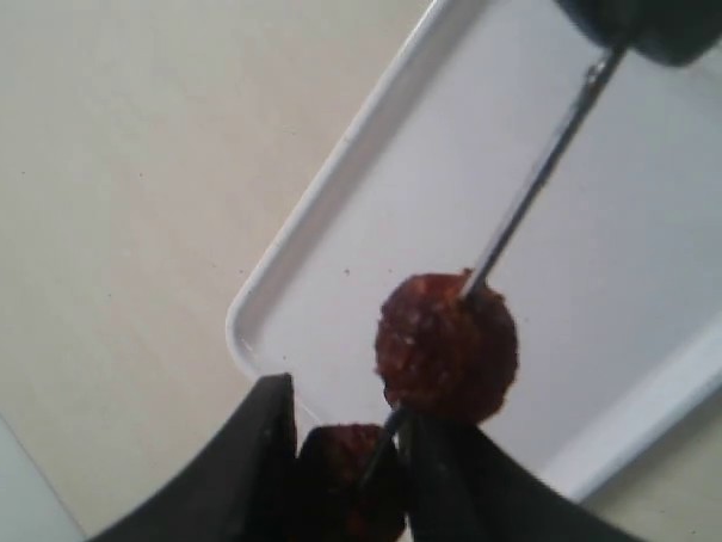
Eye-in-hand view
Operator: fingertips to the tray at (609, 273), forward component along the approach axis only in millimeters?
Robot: About 136 mm
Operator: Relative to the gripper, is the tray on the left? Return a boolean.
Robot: False
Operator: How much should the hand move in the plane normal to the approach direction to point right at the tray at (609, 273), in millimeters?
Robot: Right: 115 mm / down: 23 mm
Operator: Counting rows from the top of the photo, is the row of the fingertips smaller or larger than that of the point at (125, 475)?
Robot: Smaller
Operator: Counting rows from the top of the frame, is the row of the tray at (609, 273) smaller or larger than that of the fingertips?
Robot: Smaller
